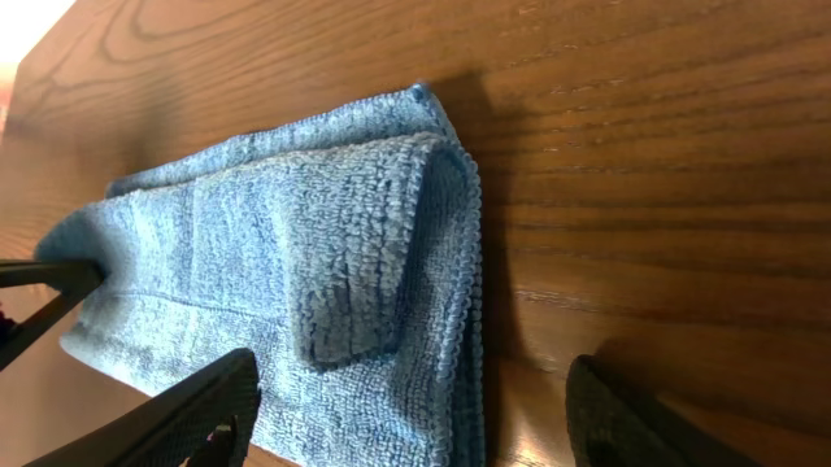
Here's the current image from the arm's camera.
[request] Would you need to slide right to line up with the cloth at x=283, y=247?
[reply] No
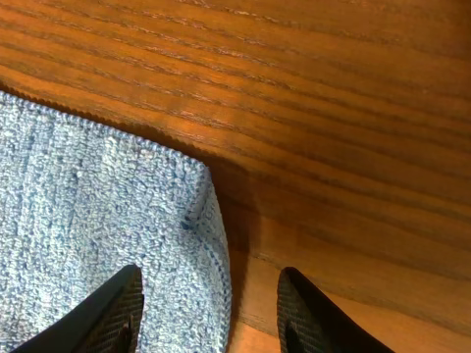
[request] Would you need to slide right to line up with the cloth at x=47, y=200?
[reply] No
